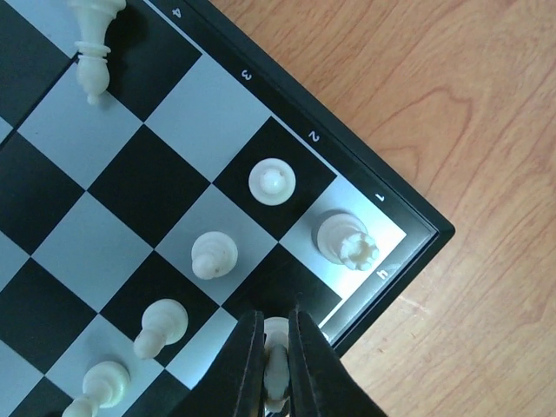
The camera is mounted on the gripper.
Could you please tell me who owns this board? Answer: I'm afraid the photo can't show who owns it.
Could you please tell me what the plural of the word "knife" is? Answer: The plural of "knife" is "knives".
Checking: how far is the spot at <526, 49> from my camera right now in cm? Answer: 13.3
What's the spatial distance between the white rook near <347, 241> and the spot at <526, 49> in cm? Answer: 11.4
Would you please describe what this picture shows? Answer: It shows the corner of a black-and-white chessboard on a wood-grain surface, with several white pieces on it and a dark gripper reaching in from the bottom edge.
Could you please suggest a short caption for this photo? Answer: A gripper reaches for white chess pieces near the corner of a board.
